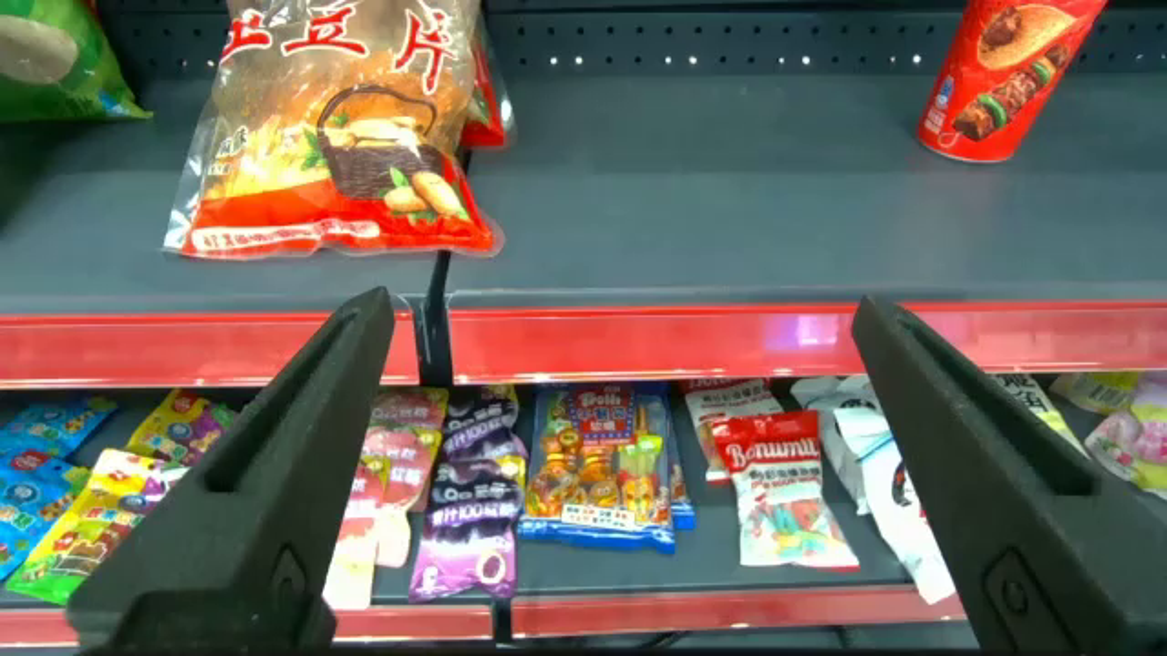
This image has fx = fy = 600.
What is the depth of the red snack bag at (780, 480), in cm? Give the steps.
True size ≈ 15.5 cm
Endpoints: (765, 415), (799, 563)
Size in the image = sqrt((799 - 765)^2 + (563 - 415)^2) = 152 px
Distance = focal length * true size / size in the image = 600 * 15.5 / 152 = 61.2 cm
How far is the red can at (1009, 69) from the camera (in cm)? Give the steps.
True size ≈ 6.8 cm
Endpoints: (955, 39), (1052, 94)
Size in the image = sqrt((1052 - 955)^2 + (94 - 39)^2) = 112 px
Distance = focal length * true size / size in the image = 600 * 6.8 / 112 = 36.4 cm
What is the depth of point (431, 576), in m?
0.574
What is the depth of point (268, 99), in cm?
31.6
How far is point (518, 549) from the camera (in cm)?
59.0
